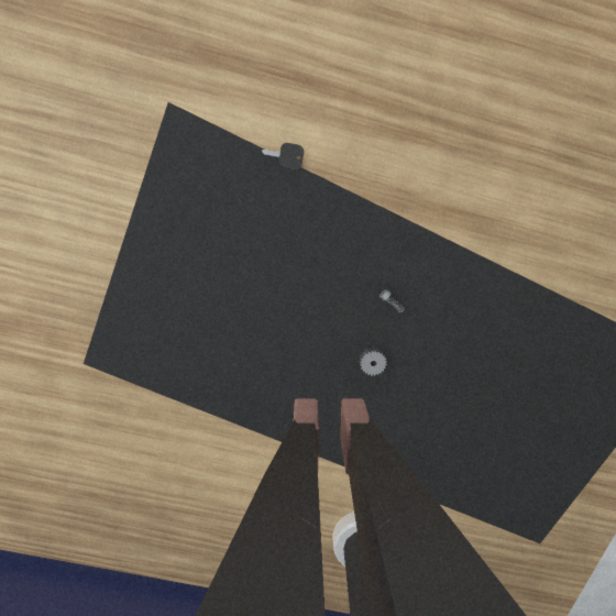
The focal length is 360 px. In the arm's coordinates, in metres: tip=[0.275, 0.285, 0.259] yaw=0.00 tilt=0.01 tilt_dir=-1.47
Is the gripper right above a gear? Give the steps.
Gear: pixel (376, 362)
Where the gripper would land: (314, 289)
Error right in the image: about 0.075 m
Error up in the image: about -0.086 m
Image right, in the arm's axes = (cos(yaw), sin(yaw)) = (cos(0.00), sin(0.00)) = (1.000, 0.000)
Image up, in the arm's axes = (-sin(yaw), cos(yaw)) = (0.000, 1.000)
Move = error right * image right + error up * image up = 0.075 * (1.000, 0.000) + (-0.086) * (0.000, 1.000) = (0.075, -0.086) m
New position = tip + move = (0.275, 0.285) + (0.075, -0.086) = (0.350, 0.199) m
Distance to move = sqrt(0.075^2 + (-0.086)^2) = 0.114 m
Lined up (within 0.02 m)? 0.114 >= 0.02, so no
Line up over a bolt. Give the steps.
Bolt: pixel (391, 299)
Where the gripper would land: (314, 289)
Error right in the image: about 0.088 m
Error up in the image: about -0.010 m
Image right, in the arm's axes = (cos(yaw), sin(yaw)) = (cos(0.00), sin(0.00)) = (1.000, 0.000)
Image up, in the arm's axes = (-sin(yaw), cos(yaw)) = (0.000, 1.000)
Move = error right * image right + error up * image up = 0.088 * (1.000, 0.000) + (-0.010) * (0.000, 1.000) = (0.088, -0.010) m
New position = tip + move = (0.275, 0.285) + (0.088, -0.010) = (0.363, 0.275) m
Distance to move = sqrt(0.088^2 + (-0.010)^2) = 0.089 m
Lined up already (within 0.02 m)? 0.089 >= 0.02, so no
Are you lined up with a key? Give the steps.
Key: pixel (288, 155)
Where the gripper would land: (314, 289)
Error right in the image: about -0.029 m
Error up in the image: about 0.145 m
Image right, in the arm's axes = (cos(yaw), sin(yaw)) = (cos(0.00), sin(0.00)) = (1.000, 0.000)
Image up, in the arm's axes = (-sin(yaw), cos(yaw)) = (0.000, 1.000)
Move = error right * image right + error up * image up = -0.029 * (1.000, 0.000) + 0.145 * (0.000, 1.000) = (-0.029, 0.145) m
New position = tip + move = (0.275, 0.285) + (-0.029, 0.145) = (0.246, 0.430) m
Distance to move = sqrt((-0.029)^2 + 0.145^2) = 0.148 m
Lined up (within 0.02 m)? 0.148 >= 0.02, so no
